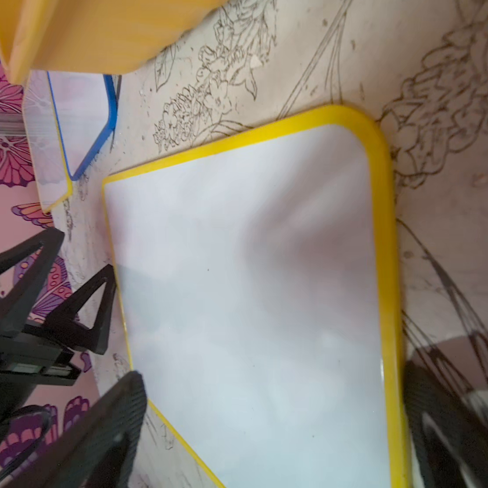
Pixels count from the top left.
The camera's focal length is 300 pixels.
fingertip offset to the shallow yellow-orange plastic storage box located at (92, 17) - left 7.5 centimeters; up 10.3 centimeters; forward 7.8 centimeters
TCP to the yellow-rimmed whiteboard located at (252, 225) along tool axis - 6.2 centimeters
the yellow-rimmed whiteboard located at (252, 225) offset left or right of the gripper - left 1.1 centimeters
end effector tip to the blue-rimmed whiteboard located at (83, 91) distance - 34.0 centimeters
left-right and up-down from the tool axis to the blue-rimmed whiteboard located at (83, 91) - left 20.1 centimeters; up 6.1 centimeters
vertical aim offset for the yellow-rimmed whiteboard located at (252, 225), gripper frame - up 2.3 centimeters
